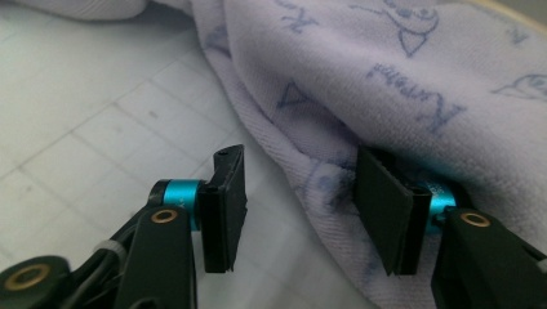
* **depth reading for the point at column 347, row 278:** 0.095 m
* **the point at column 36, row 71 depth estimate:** 0.120 m
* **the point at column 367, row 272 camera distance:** 0.085 m
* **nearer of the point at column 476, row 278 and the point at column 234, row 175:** The point at column 476, row 278
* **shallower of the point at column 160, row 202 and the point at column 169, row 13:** The point at column 160, row 202
